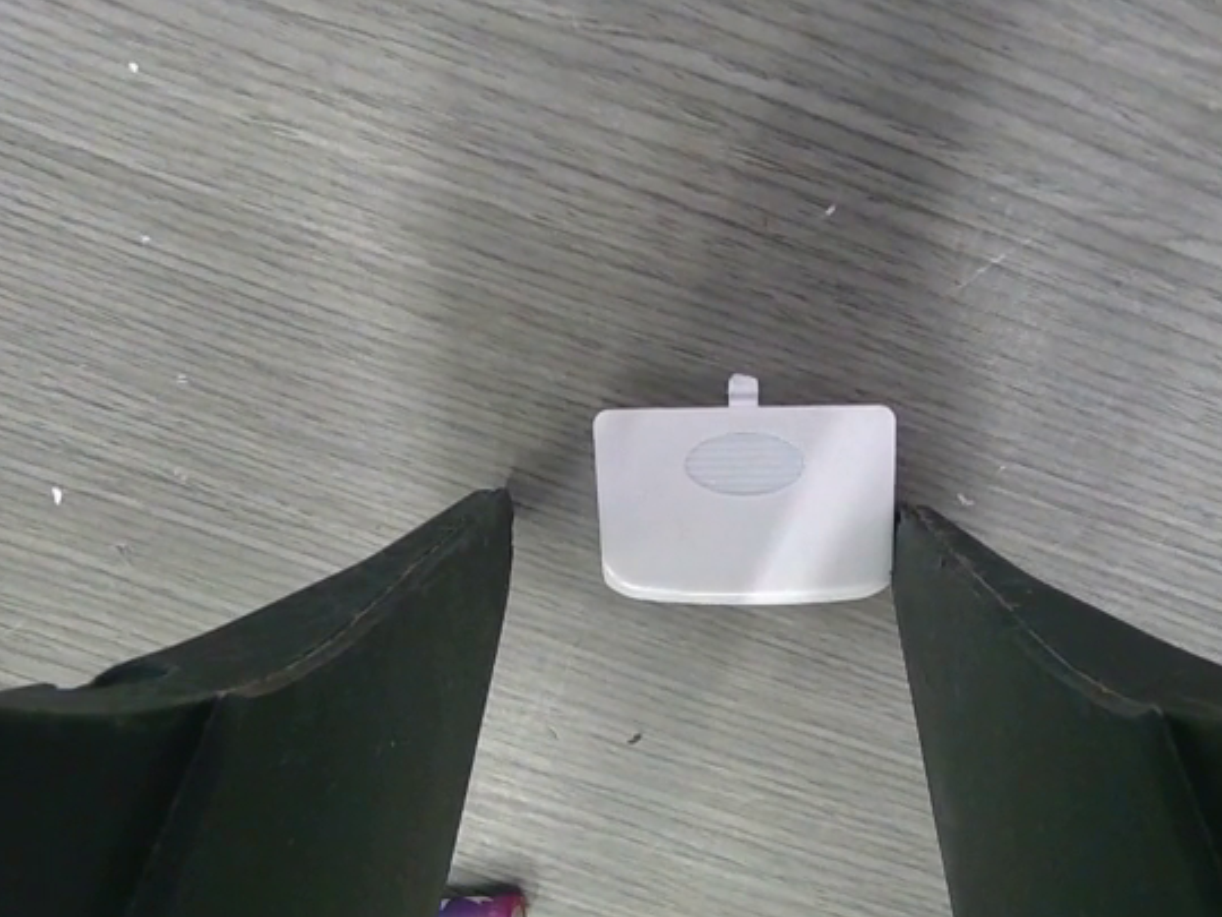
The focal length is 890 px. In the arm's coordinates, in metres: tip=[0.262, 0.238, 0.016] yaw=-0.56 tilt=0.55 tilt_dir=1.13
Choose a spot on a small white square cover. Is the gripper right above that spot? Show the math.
Small white square cover: at (743, 501)
Spot straight below the gripper: (697, 518)
Error right in the picture ≈ 0.008 m
Error up in the picture ≈ 0.005 m
Picture right, in the arm's axes = (cos(yaw), sin(yaw)) = (cos(-0.56), sin(-0.56)) = (0.847, -0.531)
Picture up, in the arm's axes = (-sin(yaw), cos(yaw)) = (0.531, 0.847)
Move = error right × picture right + error up × picture up = 0.008 × (0.847, -0.531) + 0.005 × (0.531, 0.847) = (0.009, 0.000) m
New position = tip + move = (0.262, 0.238) + (0.009, 0.000) = (0.271, 0.238) m
Length of the move = √(0.009² + 0.000²) = 0.009 m
Lined up (within 0.02 m)? 0.009 < 0.02, so yes
